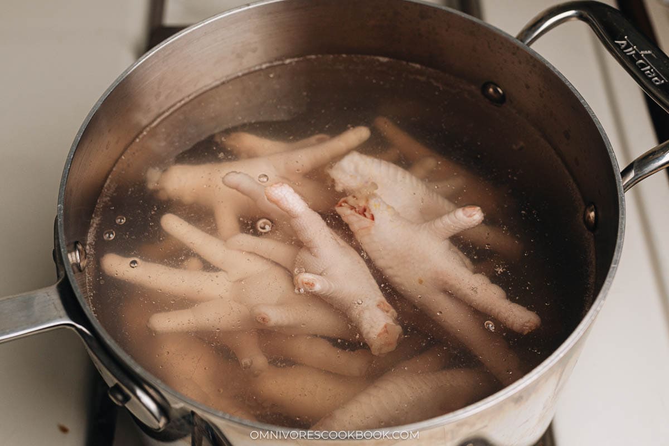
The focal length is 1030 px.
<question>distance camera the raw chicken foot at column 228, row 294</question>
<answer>0.432 meters</answer>
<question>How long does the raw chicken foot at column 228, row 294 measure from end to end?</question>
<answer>0.110 meters</answer>
